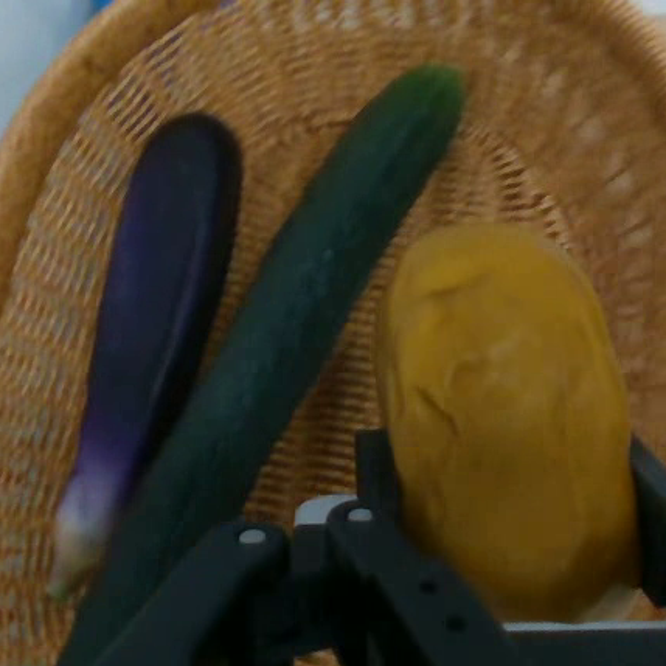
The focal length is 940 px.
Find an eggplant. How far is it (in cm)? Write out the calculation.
Position in the image: (151, 311)
Endpoints: (92, 569), (205, 116)
Size in the image = sqrt((205 - 92)**2 + (569 - 116)**2) = 467 px
Real size ~ 18.9 cm
Distance = focal length * real size / size in the image = 940 * 18.9 / 467 = 38.0 cm
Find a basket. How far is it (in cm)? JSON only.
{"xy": [578, 124], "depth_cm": 36.5}
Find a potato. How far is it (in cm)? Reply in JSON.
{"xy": [508, 412], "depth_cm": 16.0}
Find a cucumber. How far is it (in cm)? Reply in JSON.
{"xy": [298, 311], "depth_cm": 34.2}
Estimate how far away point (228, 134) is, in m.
0.396
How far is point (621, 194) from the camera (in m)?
0.351
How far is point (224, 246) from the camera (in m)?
0.381
